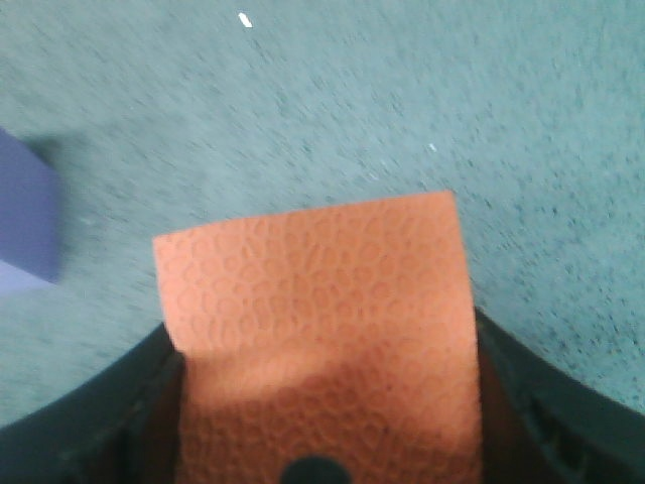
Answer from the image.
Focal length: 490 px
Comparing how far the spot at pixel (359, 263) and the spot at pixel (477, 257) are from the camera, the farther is the spot at pixel (477, 257).
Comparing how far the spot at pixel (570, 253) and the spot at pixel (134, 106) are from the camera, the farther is the spot at pixel (134, 106).
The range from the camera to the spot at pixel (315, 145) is 0.258 m.
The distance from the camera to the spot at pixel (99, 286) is 0.235 m.
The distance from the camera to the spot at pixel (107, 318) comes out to 0.230 m.
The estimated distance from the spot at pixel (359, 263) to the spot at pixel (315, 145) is 0.171 m.
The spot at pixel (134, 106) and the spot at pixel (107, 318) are 0.114 m apart.
